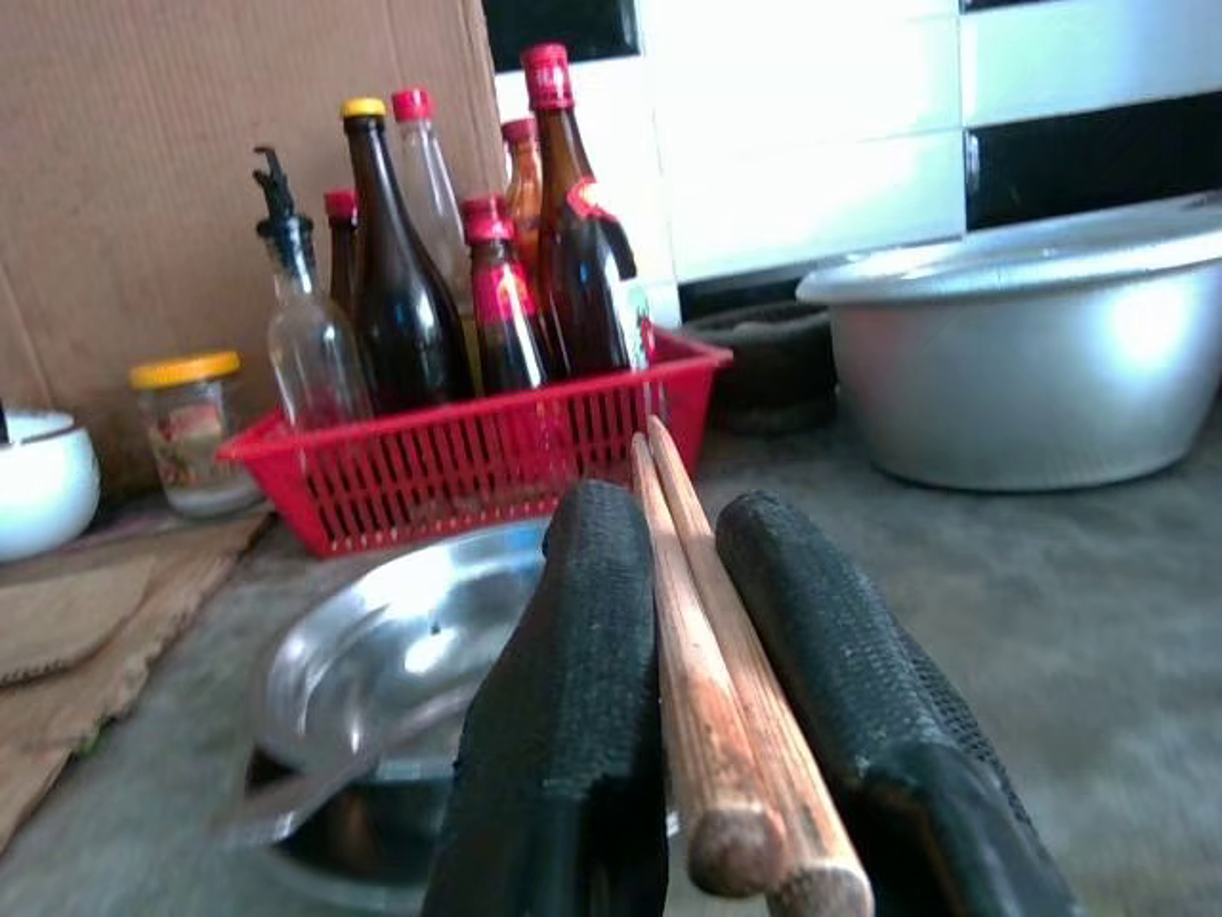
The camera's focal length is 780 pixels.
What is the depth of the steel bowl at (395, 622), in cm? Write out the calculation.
True size ~ 5.2 cm
Opposite edges: (367, 573), (435, 692)
Size in the image = sqrt((435 - 367)**2 + (692 - 573)**2) = 137 px
Distance = focal length * true size / size in the image = 780 * 5.2 / 137 = 29.6 cm
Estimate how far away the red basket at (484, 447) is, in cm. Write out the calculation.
True size ~ 26.5 cm
Opposite edges: (266, 494), (707, 400)
Size in the image = sqrt((707 - 266)**2 + (494 - 400)**2) = 451 px
Distance = focal length * true size / size in the image = 780 * 26.5 / 451 = 45.8 cm
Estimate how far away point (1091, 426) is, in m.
0.379
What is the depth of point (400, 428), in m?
0.437
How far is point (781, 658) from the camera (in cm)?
6.7
